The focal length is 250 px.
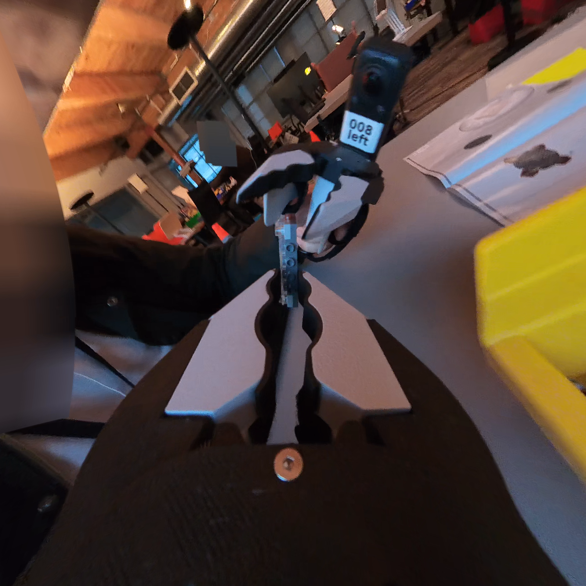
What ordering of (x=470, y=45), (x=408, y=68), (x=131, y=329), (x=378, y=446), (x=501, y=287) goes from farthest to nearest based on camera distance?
1. (x=470, y=45)
2. (x=131, y=329)
3. (x=408, y=68)
4. (x=501, y=287)
5. (x=378, y=446)

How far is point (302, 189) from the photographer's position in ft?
0.768

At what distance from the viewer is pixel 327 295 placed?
0.109 metres

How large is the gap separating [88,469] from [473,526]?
0.249ft

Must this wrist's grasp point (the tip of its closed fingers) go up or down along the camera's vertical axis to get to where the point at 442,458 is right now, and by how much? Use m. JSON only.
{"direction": "down", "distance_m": 0.050}

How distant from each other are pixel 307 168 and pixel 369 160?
0.078 metres

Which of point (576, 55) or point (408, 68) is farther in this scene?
point (576, 55)

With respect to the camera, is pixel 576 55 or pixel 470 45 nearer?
pixel 576 55

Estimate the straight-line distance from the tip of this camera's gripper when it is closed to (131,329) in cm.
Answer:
27.8

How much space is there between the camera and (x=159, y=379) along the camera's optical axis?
7.2cm

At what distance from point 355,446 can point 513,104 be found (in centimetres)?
51.2

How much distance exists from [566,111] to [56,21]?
368.5cm

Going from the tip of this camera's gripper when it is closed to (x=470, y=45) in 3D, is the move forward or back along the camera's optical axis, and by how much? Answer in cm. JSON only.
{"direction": "forward", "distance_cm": 309.3}

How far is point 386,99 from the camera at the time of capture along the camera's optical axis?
0.702ft

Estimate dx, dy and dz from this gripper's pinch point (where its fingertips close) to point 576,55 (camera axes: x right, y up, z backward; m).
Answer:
(0.388, 0.311, -0.181)

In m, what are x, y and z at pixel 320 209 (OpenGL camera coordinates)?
(0.019, 0.056, -0.166)

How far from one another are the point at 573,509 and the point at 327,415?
0.423 feet

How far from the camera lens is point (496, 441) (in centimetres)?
13.4

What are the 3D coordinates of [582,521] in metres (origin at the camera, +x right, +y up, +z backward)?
(0.121, -0.095, -0.102)

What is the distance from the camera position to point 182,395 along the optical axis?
0.068 meters

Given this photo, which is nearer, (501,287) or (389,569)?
(389,569)

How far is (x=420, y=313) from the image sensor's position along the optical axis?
0.715 feet

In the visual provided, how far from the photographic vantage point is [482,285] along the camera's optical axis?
10.8 centimetres

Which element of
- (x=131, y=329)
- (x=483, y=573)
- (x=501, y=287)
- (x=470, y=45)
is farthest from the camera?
(x=470, y=45)

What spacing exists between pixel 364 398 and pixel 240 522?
3.9cm

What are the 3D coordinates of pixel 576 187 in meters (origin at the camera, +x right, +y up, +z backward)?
(0.234, 0.087, -0.203)

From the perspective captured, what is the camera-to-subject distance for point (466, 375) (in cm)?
16.4
